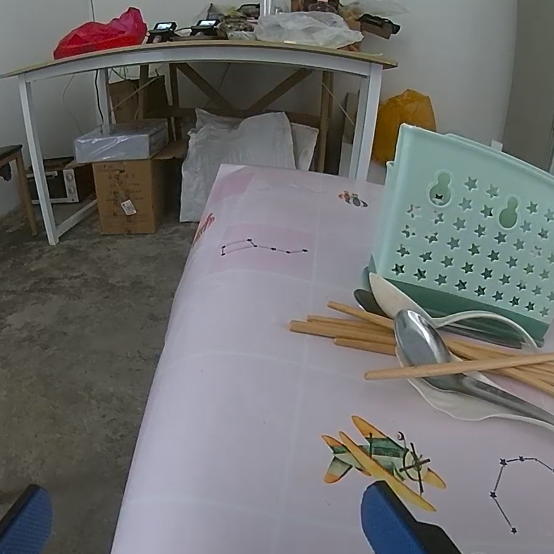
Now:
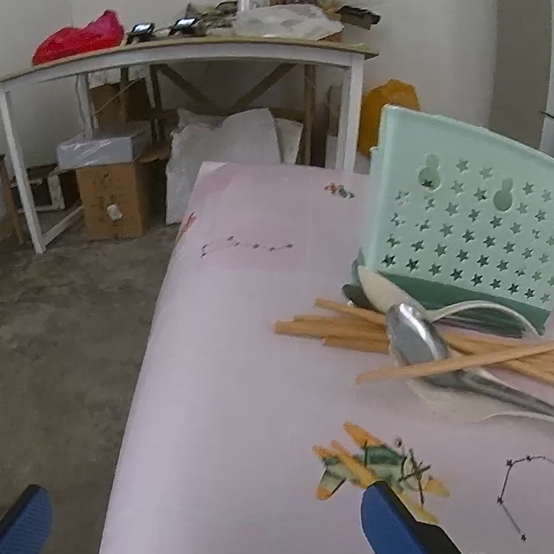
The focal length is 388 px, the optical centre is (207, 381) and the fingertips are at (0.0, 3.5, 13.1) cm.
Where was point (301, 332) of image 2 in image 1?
[313, 332]
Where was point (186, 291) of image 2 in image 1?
[203, 290]
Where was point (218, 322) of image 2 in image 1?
[234, 319]
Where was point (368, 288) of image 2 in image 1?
[378, 293]
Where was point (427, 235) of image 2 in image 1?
[435, 247]
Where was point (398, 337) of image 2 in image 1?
[404, 340]
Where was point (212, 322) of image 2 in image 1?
[229, 319]
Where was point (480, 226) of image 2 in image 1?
[485, 241]
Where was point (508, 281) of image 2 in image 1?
[510, 294]
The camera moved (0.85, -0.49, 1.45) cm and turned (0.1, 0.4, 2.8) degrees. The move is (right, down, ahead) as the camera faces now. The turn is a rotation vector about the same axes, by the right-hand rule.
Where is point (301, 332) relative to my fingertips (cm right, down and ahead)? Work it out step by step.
Same point in image 1: (313, 332)
Lens distortion: small
With the camera's turn undone = (313, 332) rotated by (-0.1, -0.4, -2.8) degrees = (308, 328)
Parallax in x = 308 - 301 = 7 px, too small to triangulate
Depth by eye ~ 22.1 cm
Right of the camera = (x - centre x) * depth / focal length = (301 - 207) * 22.1 / 388 = 5.4 cm
Down from the camera = (y - centre y) * depth / focal length = (332 - 381) * 22.1 / 388 = -2.8 cm
From the fingertips = (right, down, depth) - fingertips = (5.4, -2.8, 22.1) - (0.0, 3.5, 13.1) = (5.4, -6.3, 9.0) cm
Between the fingers? no
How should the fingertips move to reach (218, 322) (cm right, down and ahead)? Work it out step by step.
Same point in image 1: (234, 319)
Lens distortion: too large to triangulate
Depth by eye ~ 22.7 cm
Right of the camera = (x - centre x) * depth / focal length = (218 - 207) * 22.7 / 388 = 0.6 cm
Down from the camera = (y - centre y) * depth / focal length = (322 - 381) * 22.7 / 388 = -3.5 cm
From the fingertips = (right, down, depth) - fingertips = (0.6, -3.5, 22.7) - (0.0, 3.5, 13.1) = (0.6, -7.0, 9.6) cm
Between the fingers? no
